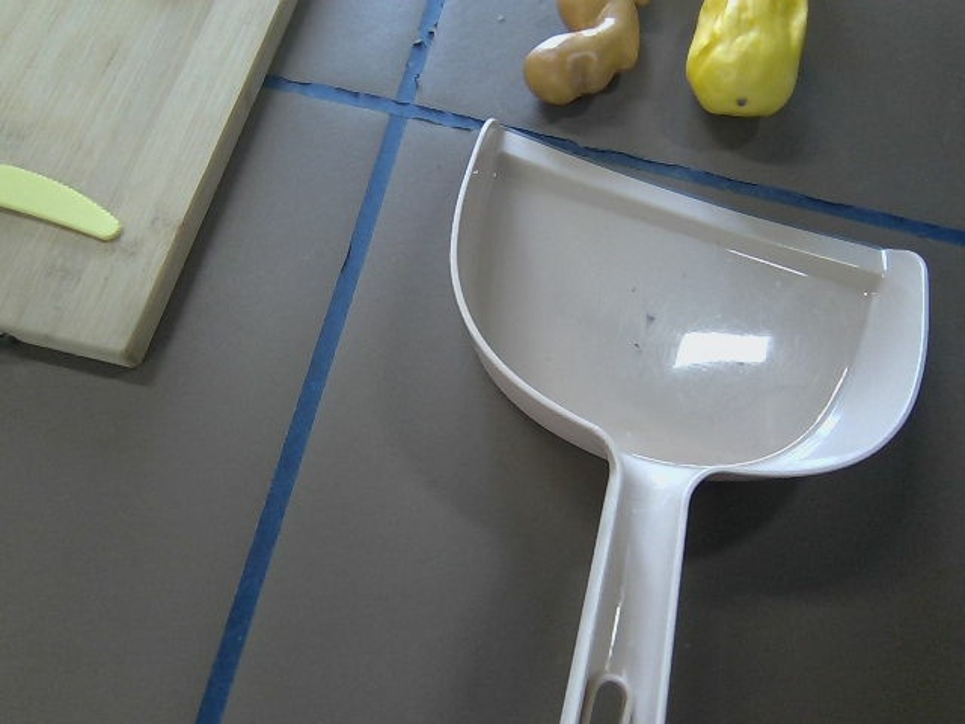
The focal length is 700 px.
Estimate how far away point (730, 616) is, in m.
0.31
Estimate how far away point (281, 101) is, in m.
0.39
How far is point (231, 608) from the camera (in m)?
0.30
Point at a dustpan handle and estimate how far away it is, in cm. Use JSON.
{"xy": [624, 640], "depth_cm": 23.9}
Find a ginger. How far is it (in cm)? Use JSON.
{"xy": [575, 64], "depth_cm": 38.1}
